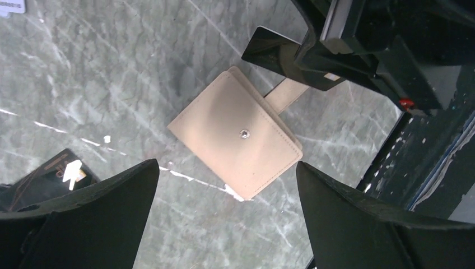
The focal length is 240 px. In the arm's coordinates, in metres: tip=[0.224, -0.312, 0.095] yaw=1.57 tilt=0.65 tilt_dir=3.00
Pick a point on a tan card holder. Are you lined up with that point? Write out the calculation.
Tan card holder: pixel (229, 127)
Where the gripper would land if it went straight down: (222, 137)
Gap right in the image ≈ 0.006 m
Gap up in the image ≈ 0.009 m
Image right, in the arm's axes = (cos(yaw), sin(yaw)) = (cos(1.57), sin(1.57)) = (0.001, 1.000)
Image up, in the arm's axes = (-sin(yaw), cos(yaw)) = (-1.000, 0.001)
Move = gap right · image right + gap up · image up = 0.006 · (0.001, 1.000) + 0.009 · (-1.000, 0.001) = (-0.009, 0.006) m
Target = tip + move = (0.224, -0.312) + (-0.009, 0.006) = (0.215, -0.306) m
Distance to move = √((-0.009)² + 0.006²) = 0.011 m
Lined up (within 0.02 m)? 0.011 < 0.02, so yes
